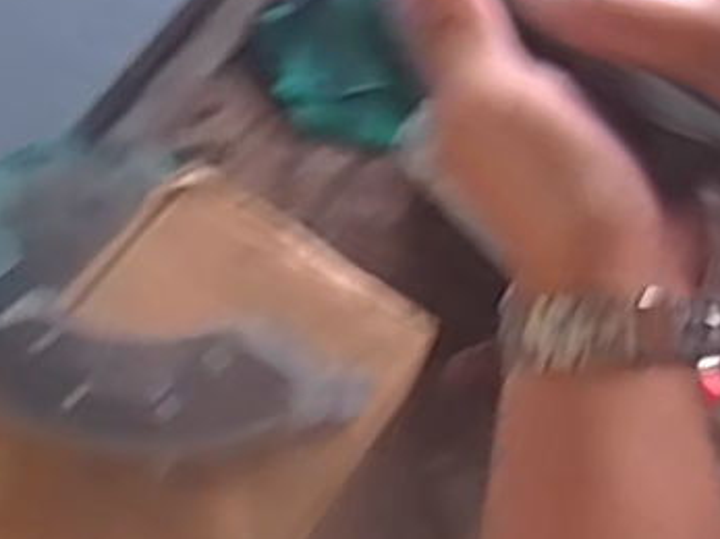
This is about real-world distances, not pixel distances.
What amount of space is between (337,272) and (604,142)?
286 mm

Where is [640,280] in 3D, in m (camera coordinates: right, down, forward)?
(0.082, 0.003, 0.338)

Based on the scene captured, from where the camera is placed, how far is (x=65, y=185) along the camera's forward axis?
67.2 centimetres

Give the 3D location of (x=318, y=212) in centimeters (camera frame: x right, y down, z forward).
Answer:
(-2.3, -3.3, 69.6)

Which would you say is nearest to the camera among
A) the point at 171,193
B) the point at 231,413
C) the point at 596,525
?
the point at 596,525

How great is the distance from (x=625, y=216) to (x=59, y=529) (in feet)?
1.150

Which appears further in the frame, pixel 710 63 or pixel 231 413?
pixel 231 413

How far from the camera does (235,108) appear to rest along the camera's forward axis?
70.1 cm

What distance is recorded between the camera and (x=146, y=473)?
1.855 ft

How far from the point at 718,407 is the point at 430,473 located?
16.4 centimetres

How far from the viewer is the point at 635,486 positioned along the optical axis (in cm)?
32.6

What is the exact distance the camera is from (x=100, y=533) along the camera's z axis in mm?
569

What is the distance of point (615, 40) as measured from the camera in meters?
0.326

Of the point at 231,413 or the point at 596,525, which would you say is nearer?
the point at 596,525

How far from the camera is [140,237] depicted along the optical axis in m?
0.601

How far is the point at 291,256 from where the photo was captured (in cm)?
60.3

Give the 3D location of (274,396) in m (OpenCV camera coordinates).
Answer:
(-0.038, 0.059, 0.553)

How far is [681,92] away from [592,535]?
0.132 metres

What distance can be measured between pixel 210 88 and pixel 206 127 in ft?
0.080

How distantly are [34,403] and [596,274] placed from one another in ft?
1.061

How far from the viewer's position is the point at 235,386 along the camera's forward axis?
0.552 meters

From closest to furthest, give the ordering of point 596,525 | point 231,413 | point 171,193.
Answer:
point 596,525, point 231,413, point 171,193

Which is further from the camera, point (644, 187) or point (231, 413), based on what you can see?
point (231, 413)
